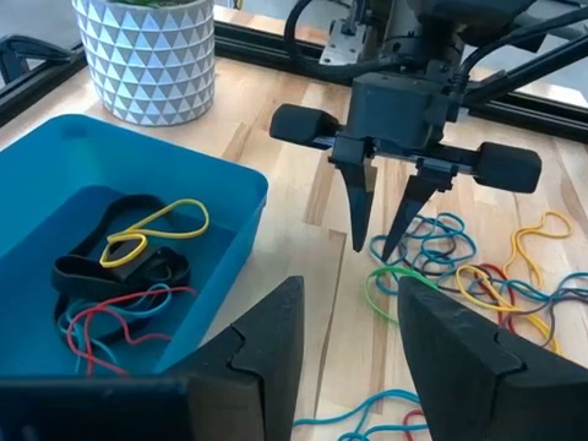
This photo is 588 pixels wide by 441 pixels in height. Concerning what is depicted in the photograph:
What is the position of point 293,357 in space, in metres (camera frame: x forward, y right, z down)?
(0.082, 0.000, 0.028)

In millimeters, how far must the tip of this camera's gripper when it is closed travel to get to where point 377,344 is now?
203

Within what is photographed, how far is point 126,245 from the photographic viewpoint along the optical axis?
29.4 cm

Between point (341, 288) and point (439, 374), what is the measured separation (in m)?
0.249

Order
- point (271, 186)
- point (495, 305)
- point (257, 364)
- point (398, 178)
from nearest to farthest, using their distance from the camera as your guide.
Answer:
point (257, 364), point (495, 305), point (271, 186), point (398, 178)

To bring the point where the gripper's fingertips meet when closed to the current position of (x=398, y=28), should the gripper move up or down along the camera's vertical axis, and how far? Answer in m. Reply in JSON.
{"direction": "up", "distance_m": 0.152}

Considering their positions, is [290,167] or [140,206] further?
[290,167]

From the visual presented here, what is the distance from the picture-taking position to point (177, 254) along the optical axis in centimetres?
30.8

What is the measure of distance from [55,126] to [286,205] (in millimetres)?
200

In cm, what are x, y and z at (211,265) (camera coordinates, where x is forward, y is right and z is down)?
(32.2, -6.6, 3.6)

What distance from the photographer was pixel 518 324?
317mm

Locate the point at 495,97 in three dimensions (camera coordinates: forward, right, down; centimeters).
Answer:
(53.6, 28.1, -17.2)

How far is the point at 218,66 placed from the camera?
21.80 inches

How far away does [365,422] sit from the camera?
253mm

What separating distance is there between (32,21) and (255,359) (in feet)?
10.062

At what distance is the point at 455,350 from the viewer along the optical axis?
7.0 cm

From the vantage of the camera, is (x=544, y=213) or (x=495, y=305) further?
(x=544, y=213)

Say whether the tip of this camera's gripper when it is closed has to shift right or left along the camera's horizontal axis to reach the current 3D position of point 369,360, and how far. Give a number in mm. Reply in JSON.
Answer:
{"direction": "right", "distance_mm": 38}

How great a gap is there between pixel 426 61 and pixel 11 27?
285.2 centimetres

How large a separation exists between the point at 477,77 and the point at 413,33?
0.431 meters

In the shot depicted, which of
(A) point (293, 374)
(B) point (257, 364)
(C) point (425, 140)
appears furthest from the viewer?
(C) point (425, 140)

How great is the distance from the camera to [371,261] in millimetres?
346

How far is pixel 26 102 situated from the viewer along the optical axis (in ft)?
1.433

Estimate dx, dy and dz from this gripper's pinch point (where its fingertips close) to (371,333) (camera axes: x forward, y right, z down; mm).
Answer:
(190, 43, 66)

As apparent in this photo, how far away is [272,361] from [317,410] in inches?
8.61

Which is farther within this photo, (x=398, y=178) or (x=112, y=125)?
(x=398, y=178)

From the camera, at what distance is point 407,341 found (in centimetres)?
9.4
